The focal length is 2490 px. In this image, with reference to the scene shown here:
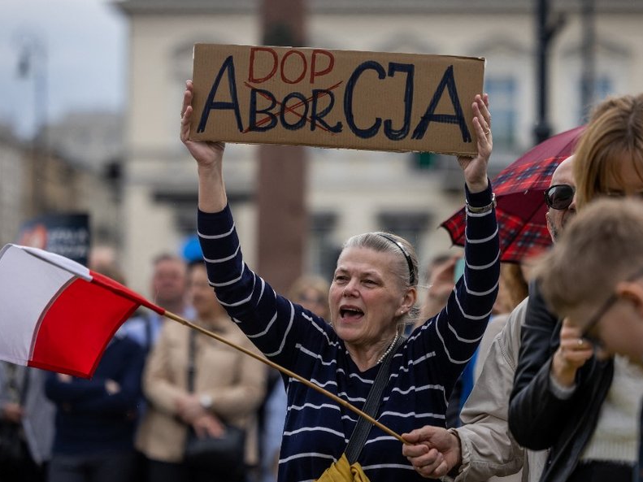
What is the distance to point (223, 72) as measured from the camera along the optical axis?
7.39 meters

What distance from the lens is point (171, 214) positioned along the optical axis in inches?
2794

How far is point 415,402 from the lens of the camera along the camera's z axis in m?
7.29

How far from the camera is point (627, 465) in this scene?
575 cm

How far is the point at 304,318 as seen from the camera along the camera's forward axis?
769 centimetres

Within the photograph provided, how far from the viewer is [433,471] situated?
6.88m

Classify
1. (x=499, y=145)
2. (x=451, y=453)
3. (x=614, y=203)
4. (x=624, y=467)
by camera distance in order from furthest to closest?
1. (x=499, y=145)
2. (x=451, y=453)
3. (x=624, y=467)
4. (x=614, y=203)

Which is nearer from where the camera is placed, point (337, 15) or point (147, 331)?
point (147, 331)

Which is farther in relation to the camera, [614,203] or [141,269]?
[141,269]

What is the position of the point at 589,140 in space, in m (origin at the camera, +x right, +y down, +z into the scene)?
(0.65, -0.25, 6.06)

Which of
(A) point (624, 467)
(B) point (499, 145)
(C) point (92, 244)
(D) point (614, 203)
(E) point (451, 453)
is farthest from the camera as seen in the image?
(B) point (499, 145)

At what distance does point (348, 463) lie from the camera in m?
7.00

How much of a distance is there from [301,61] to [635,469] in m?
2.61

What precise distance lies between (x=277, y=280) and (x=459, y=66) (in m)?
24.4

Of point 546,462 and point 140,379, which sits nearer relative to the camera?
point 546,462

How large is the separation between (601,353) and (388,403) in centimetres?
230

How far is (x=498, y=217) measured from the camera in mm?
9529

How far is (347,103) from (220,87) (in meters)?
0.38

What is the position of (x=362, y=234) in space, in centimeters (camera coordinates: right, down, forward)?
(14, -2, 821)

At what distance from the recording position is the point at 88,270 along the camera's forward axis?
764 cm

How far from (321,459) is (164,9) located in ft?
210

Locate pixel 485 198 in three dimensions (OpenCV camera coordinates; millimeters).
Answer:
(461, -119, 6990)

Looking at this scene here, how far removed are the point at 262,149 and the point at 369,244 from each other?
25.0 metres
